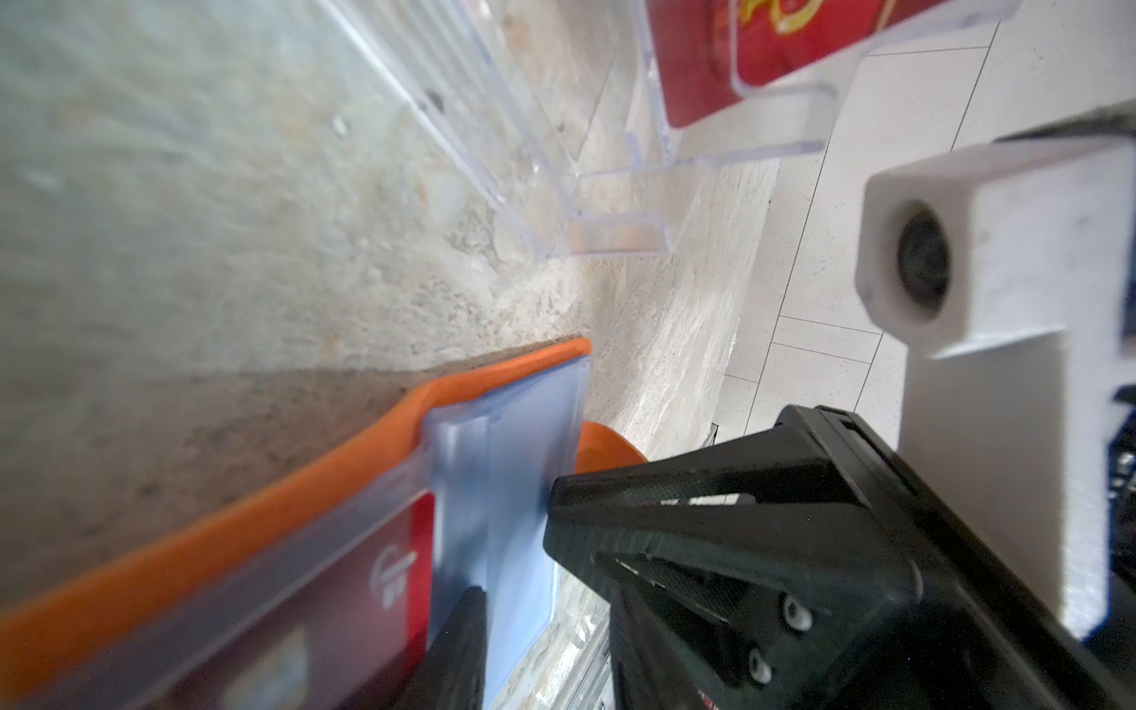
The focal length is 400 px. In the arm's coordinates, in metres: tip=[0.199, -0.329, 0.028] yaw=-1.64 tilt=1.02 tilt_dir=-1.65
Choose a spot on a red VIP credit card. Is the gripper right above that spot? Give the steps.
Red VIP credit card: at (790, 33)
Spot straight below the gripper: (493, 576)
Error right in the image ≈ 0.041 m
Error up in the image ≈ 0.106 m
Image right, in the arm's axes = (cos(yaw), sin(yaw)) = (cos(-1.64), sin(-1.64)) = (-0.069, -0.998)
Image up, in the arm's axes = (-sin(yaw), cos(yaw)) = (0.998, -0.069)
Move = error right * image right + error up * image up = 0.041 * (-0.069, -0.998) + 0.106 * (0.998, -0.069) = (0.103, -0.048) m
New position = tip + move = (0.199, -0.329) + (0.103, -0.048) = (0.302, -0.377) m
Length of the move = sqrt(0.103^2 + (-0.048)^2) = 0.114 m
Lined up (within 0.02 m)? 0.114 >= 0.02, so no
